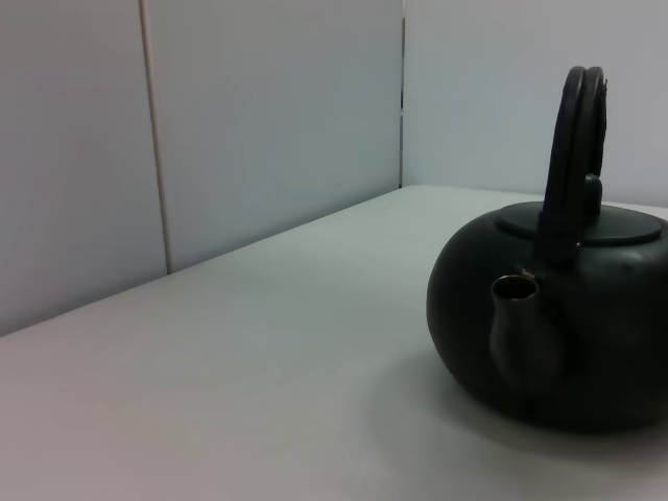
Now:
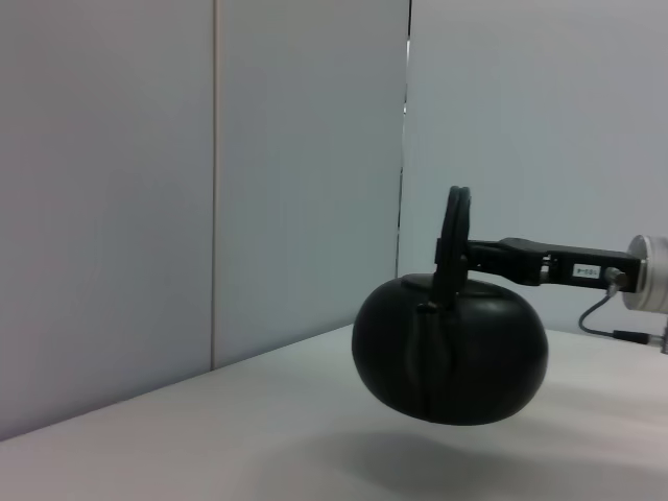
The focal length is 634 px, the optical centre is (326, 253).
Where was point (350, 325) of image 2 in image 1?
[347, 209]
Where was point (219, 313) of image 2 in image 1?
[172, 203]
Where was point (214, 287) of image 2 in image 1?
[161, 168]
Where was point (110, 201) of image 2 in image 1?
out of view
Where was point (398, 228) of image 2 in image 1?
[402, 88]
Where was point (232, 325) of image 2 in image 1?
[192, 217]
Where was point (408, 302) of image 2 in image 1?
moved
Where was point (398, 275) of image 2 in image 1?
[404, 147]
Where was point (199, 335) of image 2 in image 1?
[147, 232]
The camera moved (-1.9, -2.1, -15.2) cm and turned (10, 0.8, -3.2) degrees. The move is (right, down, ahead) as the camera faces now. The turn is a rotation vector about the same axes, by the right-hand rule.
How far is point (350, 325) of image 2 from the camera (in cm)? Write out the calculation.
Same point in image 1: (347, 209)
Lens distortion: small
With the camera's turn undone = (347, 209) rotated by (-10, -0.8, 3.2) degrees = (338, 321)
Disparity in x = 338 - 350 = -12 px
Pixels from centre = 338 - 326 = 12 px
Depth = (focal length * move right - pixels from centre * move ahead) / disparity = (634 * (-1.9) - 12 * (-15.2)) / (-12) = (-1204.6 - (-182.4)) / (-12) = -1022.2 / (-12) = 85.2 cm
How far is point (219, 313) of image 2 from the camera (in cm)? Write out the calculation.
Same point in image 1: (172, 203)
Lens distortion: small
With the camera's turn undone = (172, 203) rotated by (-10, -0.8, 3.2) degrees = (162, 305)
Disparity in x = 162 - 219 = -57 px
Pixels from centre = 162 - 326 = -164 px
Depth = (focal length * move right - pixels from centre * move ahead) / disparity = (634 * (-1.9) - (-164) * (-15.2)) / (-57) = (-1204.6 - 2492.8) / (-57) = -3697.4 / (-57) = 64.9 cm
